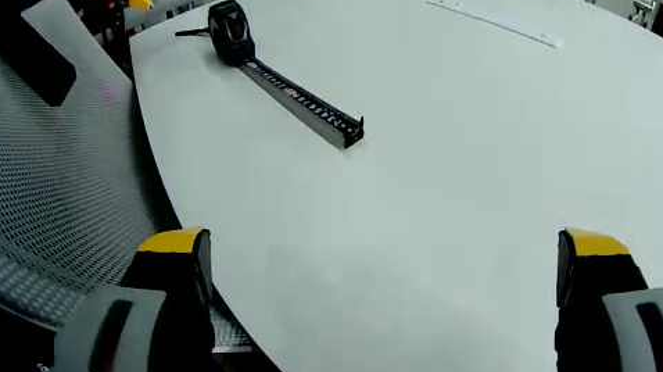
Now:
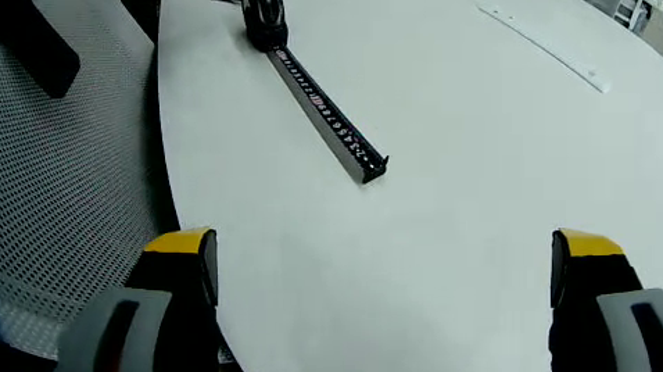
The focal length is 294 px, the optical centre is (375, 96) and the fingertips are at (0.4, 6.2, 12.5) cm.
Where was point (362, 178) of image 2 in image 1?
[344, 143]
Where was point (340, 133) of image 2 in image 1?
[317, 112]
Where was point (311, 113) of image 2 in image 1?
[287, 103]
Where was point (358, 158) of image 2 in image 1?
[337, 127]
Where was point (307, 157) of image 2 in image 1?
[289, 138]
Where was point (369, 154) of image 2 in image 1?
[346, 121]
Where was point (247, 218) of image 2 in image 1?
[241, 208]
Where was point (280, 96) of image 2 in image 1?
[256, 98]
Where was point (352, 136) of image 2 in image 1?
[328, 111]
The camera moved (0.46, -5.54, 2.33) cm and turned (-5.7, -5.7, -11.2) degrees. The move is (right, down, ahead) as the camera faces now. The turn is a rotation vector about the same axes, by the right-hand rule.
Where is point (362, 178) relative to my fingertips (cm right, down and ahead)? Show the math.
Same point in image 1: (344, 143)
Lens distortion: small
With the camera's turn undone = (344, 143) rotated by (5.7, 5.7, 11.2) degrees = (368, 109)
Disparity in y = 109 − 178 = -69 px
Pixels from centre = 109 − 96 = 13 px
Depth = (focal length × move down − pixels from centre × move ahead) ÷ disparity = (294 × (-5.54) − 13 × 2.33) ÷ (-69) = (-1628.76 − 30.29) ÷ (-69) = -1659.05 ÷ (-69) = 24.0 cm
Right of the camera ≈ -1.1 cm
Down from the camera ≈ 6.9 cm
Offset = (right, down, depth) − fingertips = (-1.1, 6.9, 24.0) − (0.4, 6.2, 12.5) = (-1.5, 0.7, 11.5) cm
Between the fingers? no
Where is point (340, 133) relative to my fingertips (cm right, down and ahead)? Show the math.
Same point in image 1: (317, 112)
Lens distortion: small
With the camera's turn undone = (317, 112) rotated by (5.7, 5.7, 11.2) degrees = (348, 74)
Disparity in y = 74 − 133 = -59 px
Pixels from centre = 74 − 96 = -22 px
Depth = (focal length × move down − pixels from centre × move ahead) ÷ disparity = (294 × (-5.54) − (-22) × 2.33) ÷ (-59) = (-1628.76 − (-51.26)) ÷ (-59) = -1577.5 ÷ (-59) = 26.7 cm
Right of the camera = (x − centre x) × depth ÷ focal length = (340 − 375) × 26.7 ÷ 294 = -3.2 cm
Down from the camera = (y − centre y) × depth ÷ focal length = (133 − 96) × 26.7 ÷ 294 = 3.4 cm
Offset = (right, down, depth) − fingertips = (-3.2, 3.4, 26.7) − (0.4, 6.2, 12.5) = (-3.6, -2.8, 14.2) cm
Between the fingers? no
